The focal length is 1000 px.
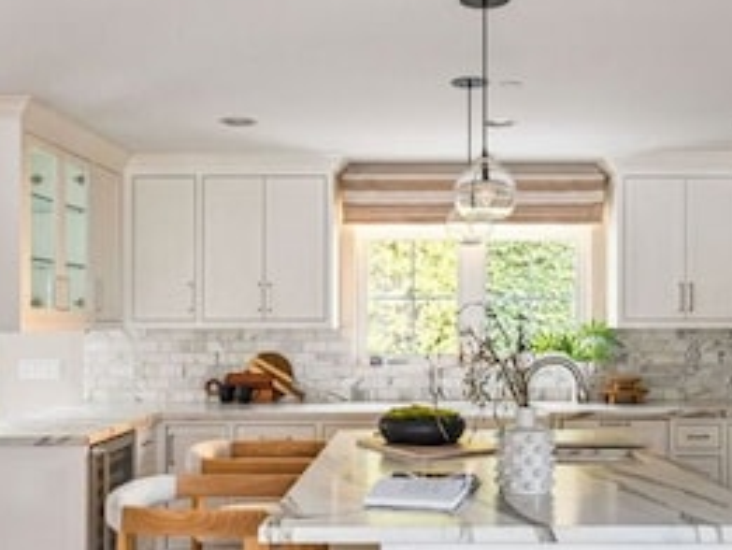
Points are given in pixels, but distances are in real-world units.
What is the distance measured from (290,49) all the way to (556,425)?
8.63 feet

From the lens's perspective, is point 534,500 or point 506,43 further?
point 506,43

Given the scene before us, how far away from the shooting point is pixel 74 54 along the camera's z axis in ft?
12.4

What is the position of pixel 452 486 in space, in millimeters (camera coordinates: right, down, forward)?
(236, 570, 2656)

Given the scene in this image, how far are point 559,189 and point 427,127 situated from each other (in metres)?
1.23

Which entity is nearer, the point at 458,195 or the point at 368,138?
the point at 458,195

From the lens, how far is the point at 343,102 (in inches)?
175

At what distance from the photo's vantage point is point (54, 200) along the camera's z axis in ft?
16.0

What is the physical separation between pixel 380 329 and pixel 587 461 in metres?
2.83

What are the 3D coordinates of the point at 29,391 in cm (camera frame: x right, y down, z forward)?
(-192, 68, 589)

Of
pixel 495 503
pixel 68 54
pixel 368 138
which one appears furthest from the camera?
pixel 368 138

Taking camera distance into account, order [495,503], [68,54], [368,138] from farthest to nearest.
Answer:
[368,138]
[68,54]
[495,503]

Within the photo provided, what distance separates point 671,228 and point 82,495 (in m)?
3.42

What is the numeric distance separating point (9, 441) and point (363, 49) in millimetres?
2200

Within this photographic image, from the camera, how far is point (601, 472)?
3.13 meters

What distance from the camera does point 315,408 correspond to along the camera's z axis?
17.9 ft

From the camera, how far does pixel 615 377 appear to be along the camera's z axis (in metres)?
5.82

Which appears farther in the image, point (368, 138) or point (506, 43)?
point (368, 138)

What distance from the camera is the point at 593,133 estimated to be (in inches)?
197

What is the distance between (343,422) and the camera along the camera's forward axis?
534 centimetres

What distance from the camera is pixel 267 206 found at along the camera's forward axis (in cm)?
575

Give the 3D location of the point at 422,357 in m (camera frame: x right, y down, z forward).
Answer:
(0.35, 0.51, 6.10)

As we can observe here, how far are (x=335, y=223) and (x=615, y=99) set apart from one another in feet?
6.53
